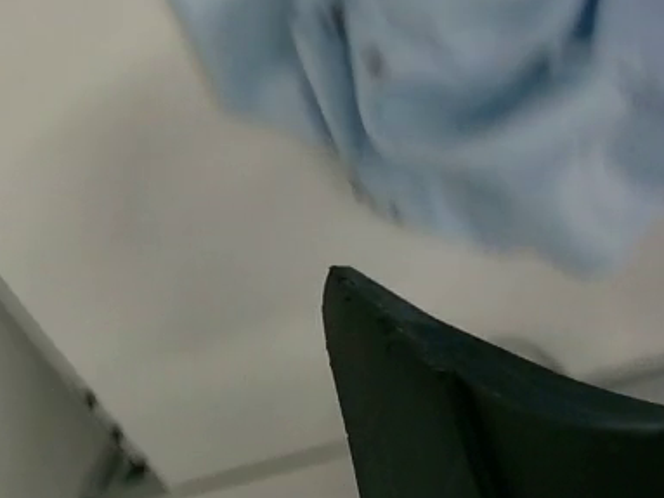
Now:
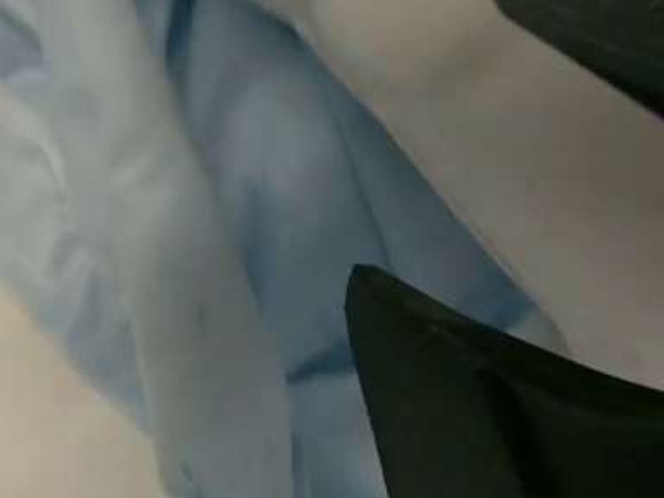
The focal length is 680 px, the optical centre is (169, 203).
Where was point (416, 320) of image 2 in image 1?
on the gripper
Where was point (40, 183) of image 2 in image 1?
out of view
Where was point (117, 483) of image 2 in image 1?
out of view
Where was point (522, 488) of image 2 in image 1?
on the gripper
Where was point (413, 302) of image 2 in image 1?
on the gripper
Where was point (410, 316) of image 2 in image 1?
on the gripper
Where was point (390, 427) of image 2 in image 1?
on the gripper
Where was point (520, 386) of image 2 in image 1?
on the gripper
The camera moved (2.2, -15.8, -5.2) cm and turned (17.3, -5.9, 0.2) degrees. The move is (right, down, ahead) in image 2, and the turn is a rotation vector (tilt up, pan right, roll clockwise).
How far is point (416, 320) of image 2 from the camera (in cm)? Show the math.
In image 1: it moves with the camera, so can't triangulate
Depth by eye ≈ 10.6 cm
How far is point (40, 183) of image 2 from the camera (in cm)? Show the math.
In image 1: out of view, so can't triangulate
Depth by eye ≈ 34.7 cm
